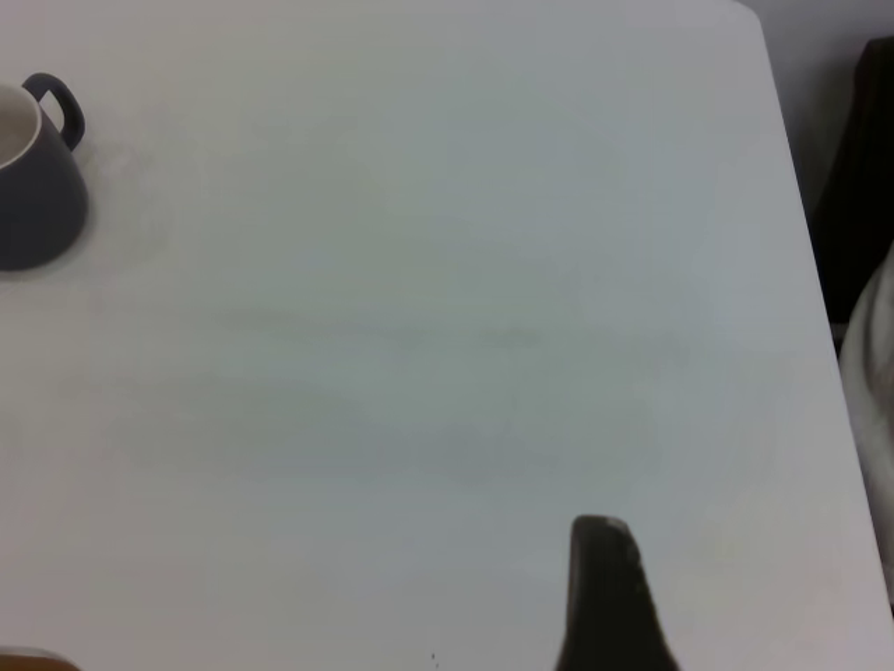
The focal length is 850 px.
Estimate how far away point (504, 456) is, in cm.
48.3
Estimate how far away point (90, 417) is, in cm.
48.9
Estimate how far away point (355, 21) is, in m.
0.646
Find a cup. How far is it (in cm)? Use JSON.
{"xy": [42, 182], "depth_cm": 49.0}
